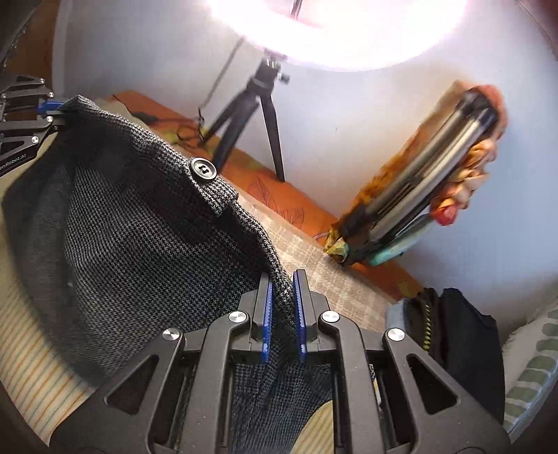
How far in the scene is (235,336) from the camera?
7.1 centimetres

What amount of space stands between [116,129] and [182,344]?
150 millimetres

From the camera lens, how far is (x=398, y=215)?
22.9 cm

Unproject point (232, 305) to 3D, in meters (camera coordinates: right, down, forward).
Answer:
(-0.028, 0.051, 0.125)

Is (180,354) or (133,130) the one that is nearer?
(180,354)

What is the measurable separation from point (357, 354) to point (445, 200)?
0.702 ft

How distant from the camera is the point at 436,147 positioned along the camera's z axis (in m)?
0.178

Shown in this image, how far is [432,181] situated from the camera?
0.187 metres

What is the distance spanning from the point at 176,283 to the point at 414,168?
0.256 metres

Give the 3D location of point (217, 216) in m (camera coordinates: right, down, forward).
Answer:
(-0.036, -0.004, 0.128)

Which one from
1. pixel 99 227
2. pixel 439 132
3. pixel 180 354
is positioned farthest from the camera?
pixel 439 132

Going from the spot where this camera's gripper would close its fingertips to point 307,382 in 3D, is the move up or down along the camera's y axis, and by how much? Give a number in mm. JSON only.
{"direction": "down", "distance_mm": 72}

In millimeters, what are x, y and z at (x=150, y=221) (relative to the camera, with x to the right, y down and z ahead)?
(-81, 0, 121)

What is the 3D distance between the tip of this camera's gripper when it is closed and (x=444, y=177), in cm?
20.2

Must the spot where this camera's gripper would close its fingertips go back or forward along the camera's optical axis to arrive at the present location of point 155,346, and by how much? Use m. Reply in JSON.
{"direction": "back", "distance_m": 0.071}

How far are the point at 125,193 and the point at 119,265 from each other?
0.160 feet

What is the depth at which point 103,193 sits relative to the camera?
115mm

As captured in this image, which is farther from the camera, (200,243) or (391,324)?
(391,324)

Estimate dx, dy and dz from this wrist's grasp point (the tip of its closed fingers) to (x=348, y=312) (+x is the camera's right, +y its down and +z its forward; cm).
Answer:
(8.4, 7.3, 10.8)

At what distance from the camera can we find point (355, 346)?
0.061m

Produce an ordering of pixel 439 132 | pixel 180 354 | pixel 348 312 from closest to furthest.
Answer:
pixel 180 354, pixel 439 132, pixel 348 312

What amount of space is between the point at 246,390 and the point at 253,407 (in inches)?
0.59

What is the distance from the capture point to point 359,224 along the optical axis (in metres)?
0.281

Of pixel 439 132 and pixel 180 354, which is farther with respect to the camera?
pixel 439 132

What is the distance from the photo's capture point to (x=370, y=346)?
6.5cm

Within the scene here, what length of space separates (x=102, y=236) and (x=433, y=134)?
0.318 meters

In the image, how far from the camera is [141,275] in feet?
0.385
